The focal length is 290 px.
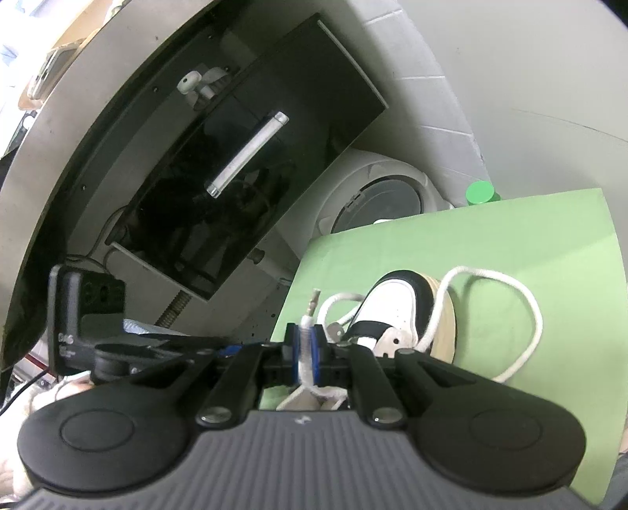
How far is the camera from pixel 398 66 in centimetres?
33.2

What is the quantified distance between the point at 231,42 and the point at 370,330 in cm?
81.3

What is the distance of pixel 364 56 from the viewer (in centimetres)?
36.7

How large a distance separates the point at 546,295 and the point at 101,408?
306 mm

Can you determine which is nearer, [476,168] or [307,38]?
[307,38]

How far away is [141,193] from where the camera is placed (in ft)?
1.138

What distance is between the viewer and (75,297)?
0.545 ft

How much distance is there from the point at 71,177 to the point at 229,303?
674 mm

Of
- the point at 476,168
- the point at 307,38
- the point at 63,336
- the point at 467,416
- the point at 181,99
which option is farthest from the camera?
the point at 181,99

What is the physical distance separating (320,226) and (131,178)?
584mm

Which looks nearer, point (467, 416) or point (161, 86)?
point (467, 416)

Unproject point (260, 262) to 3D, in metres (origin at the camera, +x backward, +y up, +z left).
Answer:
(-0.877, -0.004, 0.129)

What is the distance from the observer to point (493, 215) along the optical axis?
27.6 centimetres

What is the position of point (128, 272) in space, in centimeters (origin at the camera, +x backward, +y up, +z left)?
(-80.0, -3.6, 54.9)

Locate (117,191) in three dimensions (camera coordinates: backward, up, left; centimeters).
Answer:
(-69.9, 19.9, 53.2)

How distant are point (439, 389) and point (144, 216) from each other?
0.406m

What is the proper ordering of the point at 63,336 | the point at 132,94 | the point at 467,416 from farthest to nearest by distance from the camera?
the point at 132,94, the point at 63,336, the point at 467,416

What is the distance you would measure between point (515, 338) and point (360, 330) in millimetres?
146

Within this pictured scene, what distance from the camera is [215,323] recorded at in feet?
3.315

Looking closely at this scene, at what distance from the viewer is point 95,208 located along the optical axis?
68.7cm

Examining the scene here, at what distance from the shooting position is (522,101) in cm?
20.9

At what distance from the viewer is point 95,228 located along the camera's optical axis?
71.1cm
